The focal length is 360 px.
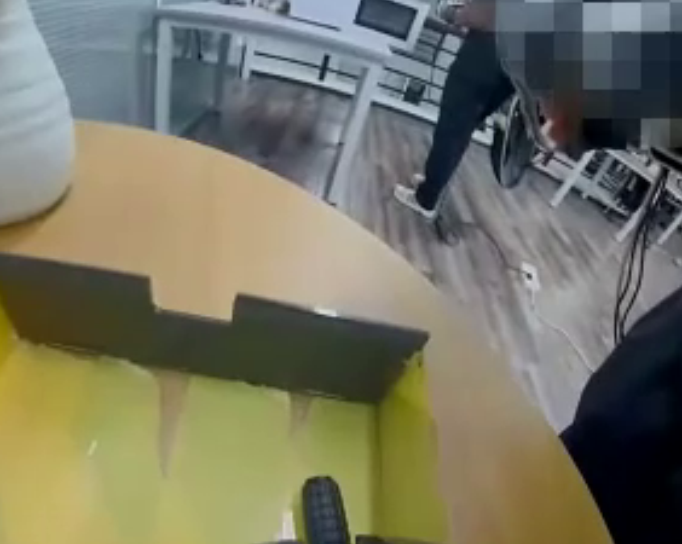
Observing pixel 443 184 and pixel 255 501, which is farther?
pixel 443 184

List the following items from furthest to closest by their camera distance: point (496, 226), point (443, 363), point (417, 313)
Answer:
point (496, 226) → point (417, 313) → point (443, 363)

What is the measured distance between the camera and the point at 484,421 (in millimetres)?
192

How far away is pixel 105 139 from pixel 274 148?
1918 mm

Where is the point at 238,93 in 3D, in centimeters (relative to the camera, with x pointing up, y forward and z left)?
(146.1, 282.4, 79.8)

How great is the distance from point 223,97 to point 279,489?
3025mm

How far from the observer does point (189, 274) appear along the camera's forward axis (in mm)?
218

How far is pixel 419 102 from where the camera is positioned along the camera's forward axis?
11.233 ft

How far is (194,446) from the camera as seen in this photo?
5.25 inches

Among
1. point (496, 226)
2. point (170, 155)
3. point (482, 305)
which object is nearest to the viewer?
point (170, 155)

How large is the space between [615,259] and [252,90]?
3161 mm

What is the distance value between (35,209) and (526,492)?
0.36 m

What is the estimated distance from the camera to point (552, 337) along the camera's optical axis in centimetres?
151.2

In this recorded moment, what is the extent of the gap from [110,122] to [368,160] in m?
1.51

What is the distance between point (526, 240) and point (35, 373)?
240.9cm

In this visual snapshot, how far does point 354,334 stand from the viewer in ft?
0.48

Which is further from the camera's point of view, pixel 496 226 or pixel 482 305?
pixel 496 226

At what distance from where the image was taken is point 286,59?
10.839ft

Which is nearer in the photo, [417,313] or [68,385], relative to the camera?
[68,385]

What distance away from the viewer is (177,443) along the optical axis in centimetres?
13.2

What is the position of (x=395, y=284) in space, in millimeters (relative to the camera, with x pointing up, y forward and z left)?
(-8, 264, -39)

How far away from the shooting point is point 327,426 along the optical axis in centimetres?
15.7

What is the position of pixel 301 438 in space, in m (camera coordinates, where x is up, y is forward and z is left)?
(-0.074, 0.149, 0.018)
